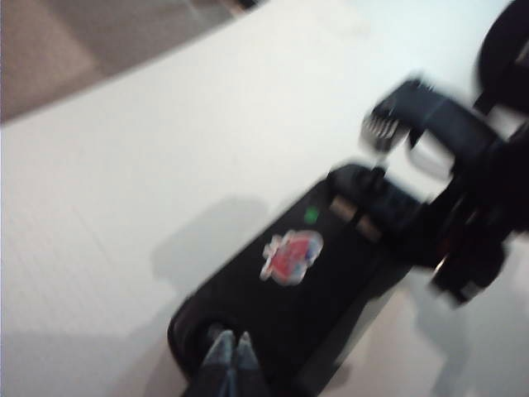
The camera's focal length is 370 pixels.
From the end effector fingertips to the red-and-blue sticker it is 17 centimeters.
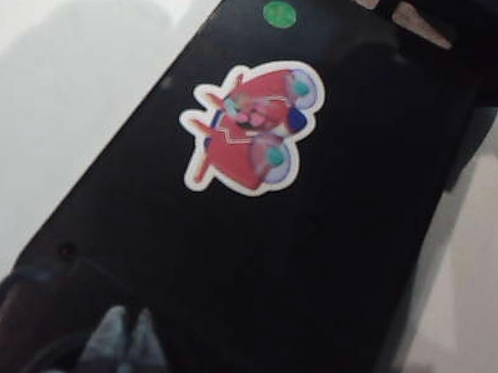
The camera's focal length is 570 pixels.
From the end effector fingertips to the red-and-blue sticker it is 7 centimeters.
